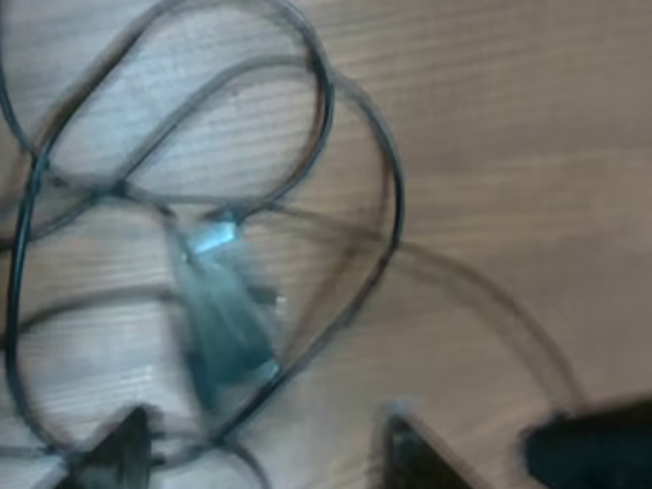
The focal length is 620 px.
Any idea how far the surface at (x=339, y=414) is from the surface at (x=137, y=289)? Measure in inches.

5.5

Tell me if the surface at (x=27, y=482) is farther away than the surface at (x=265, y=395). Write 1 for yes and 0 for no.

0

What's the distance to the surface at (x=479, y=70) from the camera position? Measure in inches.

14.1

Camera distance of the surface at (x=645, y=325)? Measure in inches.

17.9

